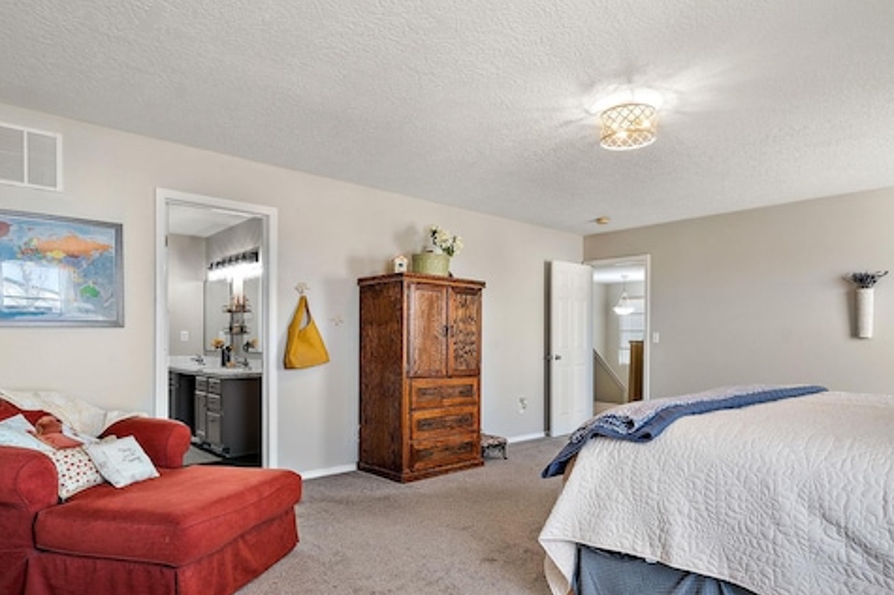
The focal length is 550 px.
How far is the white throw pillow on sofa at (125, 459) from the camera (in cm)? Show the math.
Endpoints: (83, 446), (159, 475)
Actual size ≈ 36.7 cm
Apparent size = √((159 - 83)² + (475 - 446)²) = 81 px
Depth = focal length · actual size / apparent size = 550 · 36.7 / 81 = 249.2 cm
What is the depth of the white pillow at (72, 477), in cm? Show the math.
Endpoints: (52, 449), (73, 496)
Actual size ≈ 22.0 cm
Apparent size = √((73 - 52)² + (496 - 449)²) = 51 px
Depth = focal length · actual size / apparent size = 550 · 22.0 / 51 = 237.3 cm
